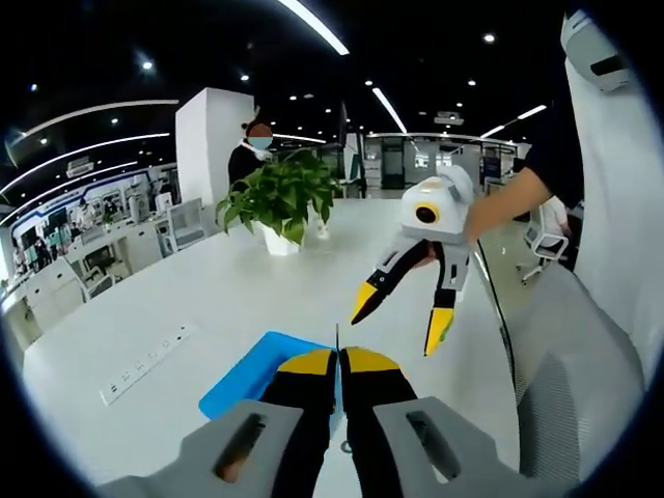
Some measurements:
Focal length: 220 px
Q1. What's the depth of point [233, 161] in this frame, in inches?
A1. 55.0

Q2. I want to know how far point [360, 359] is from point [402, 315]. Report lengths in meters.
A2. 0.334

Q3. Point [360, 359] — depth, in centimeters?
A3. 9.3

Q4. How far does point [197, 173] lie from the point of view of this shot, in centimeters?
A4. 259.9

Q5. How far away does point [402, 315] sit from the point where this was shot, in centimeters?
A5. 39.6

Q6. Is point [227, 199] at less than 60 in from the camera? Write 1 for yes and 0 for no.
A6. 1

